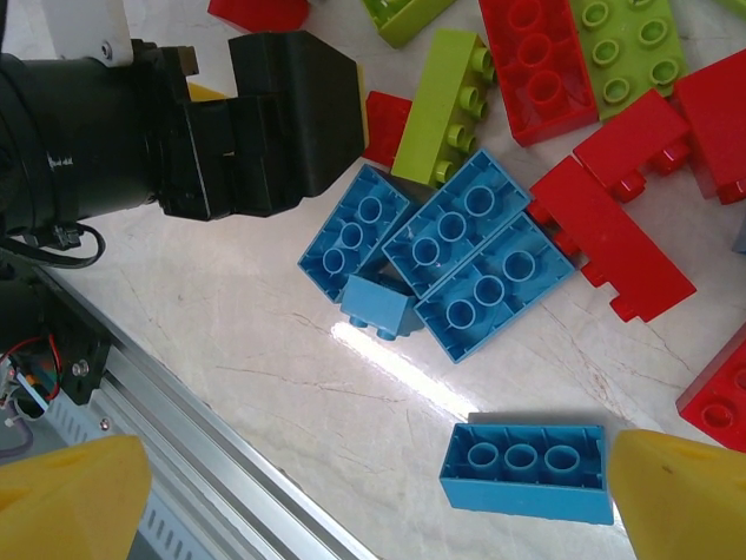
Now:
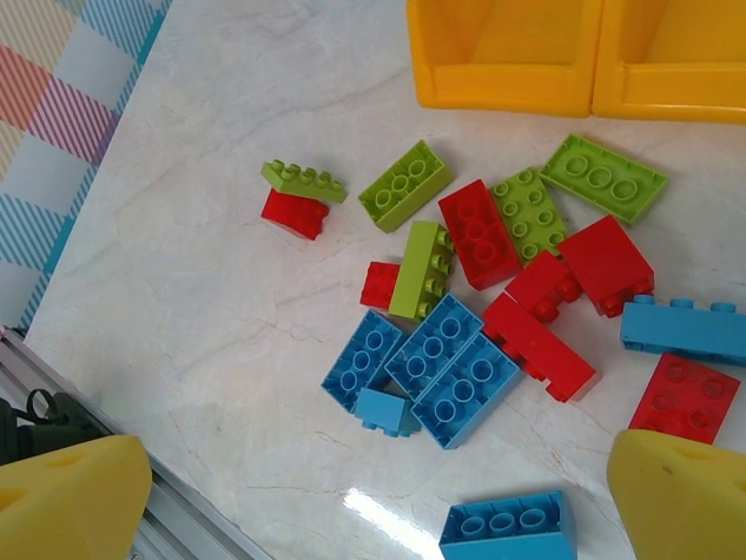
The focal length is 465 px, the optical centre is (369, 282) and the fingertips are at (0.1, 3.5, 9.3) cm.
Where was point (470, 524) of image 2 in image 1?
[480, 451]
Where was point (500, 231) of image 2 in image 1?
[573, 53]
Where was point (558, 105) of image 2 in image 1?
out of view
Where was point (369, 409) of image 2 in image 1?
[360, 303]
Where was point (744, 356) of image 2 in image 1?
out of view
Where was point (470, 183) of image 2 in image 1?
out of view
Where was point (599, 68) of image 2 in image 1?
out of view
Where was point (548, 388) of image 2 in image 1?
[612, 302]
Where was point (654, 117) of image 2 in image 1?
out of view
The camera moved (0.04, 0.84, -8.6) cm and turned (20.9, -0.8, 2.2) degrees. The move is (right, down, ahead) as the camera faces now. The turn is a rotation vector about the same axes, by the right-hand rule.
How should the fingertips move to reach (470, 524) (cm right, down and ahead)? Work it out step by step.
In image 1: (480, 451)
Lens distortion: small
Without the rotation = (480, 451) rotated by (-20.9, 0.8, -2.2) degrees = (526, 679)
Parallax in y = 679 − 524 = 155 px
Pixels from centre = 679 − 282 = 397 px
Depth = (focal length × move down − pixels from centre × move ahead) ÷ parallax = (465 × 0.84 − 397 × (-8.6)) ÷ 155 = (390.6 − (-3414.2)) ÷ 155 = 3804.8 ÷ 155 = 24.5 cm
Right of the camera ≈ 5.4 cm
Down from the camera ≈ 12.9 cm
From the fingertips = (right, down, depth) − fingertips = (5.4, 12.9, 24.5) − (0.1, 3.5, 9.3) = (5.3, 9.4, 15.2) cm
Between the fingers? no
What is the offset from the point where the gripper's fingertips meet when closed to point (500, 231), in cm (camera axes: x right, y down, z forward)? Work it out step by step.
In image 1: (573, 53)
Lens distortion: small
Without the rotation = (573, 53) rotated by (-20.9, 0.8, -2.2) degrees = (555, 231)
Parallax in x = 555 − 500 = 55 px
Pixels from centre = 555 − 369 = 186 px
Depth = (focal length × move right − pixels from centre × move ahead) ÷ parallax = (465 × 0.04 − 186 × (-8.6)) ÷ 55 = (18.6 − (-1599.6)) ÷ 55 = 1618.2 ÷ 55 = 29.4 cm
Right of the camera = (x − centre x) × depth ÷ focal length = (500 − 369) × 29.4 ÷ 465 = 8.3 cm
Down from the camera = (y − centre y) × depth ÷ focal length = (231 − 282) × 29.4 ÷ 465 = -3.2 cm
From the fingertips = (right, down, depth) − fingertips = (8.3, -3.2, 29.4) − (0.1, 3.5, 9.3) = (8.2, -6.7, 20.1) cm
Between the fingers? no
